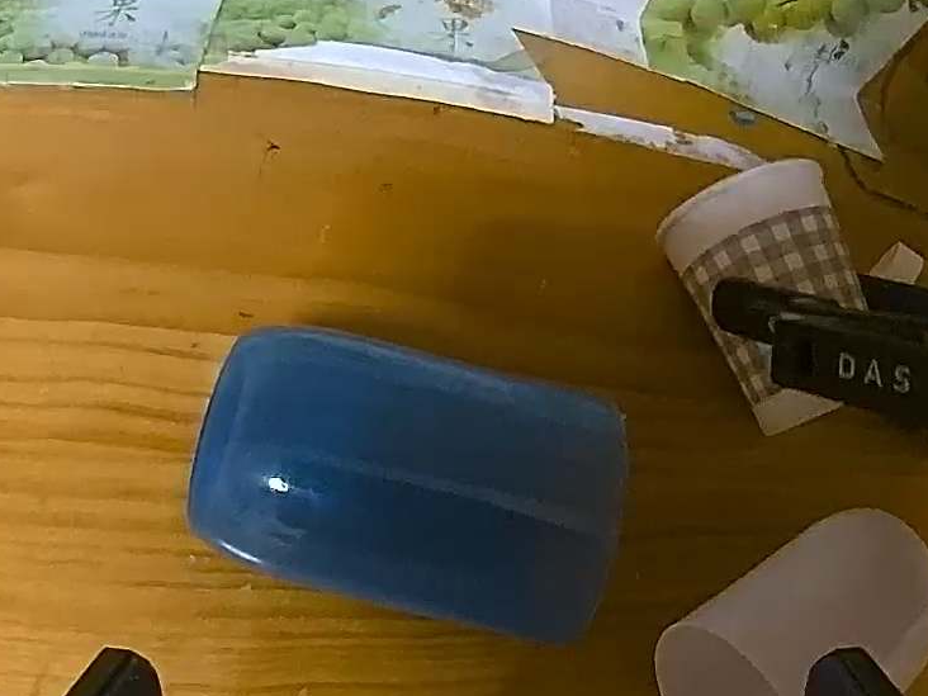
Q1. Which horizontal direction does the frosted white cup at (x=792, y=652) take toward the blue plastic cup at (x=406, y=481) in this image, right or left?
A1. left

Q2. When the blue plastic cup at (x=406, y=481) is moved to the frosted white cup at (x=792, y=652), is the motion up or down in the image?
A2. down

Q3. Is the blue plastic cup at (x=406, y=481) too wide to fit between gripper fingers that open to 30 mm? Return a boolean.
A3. true

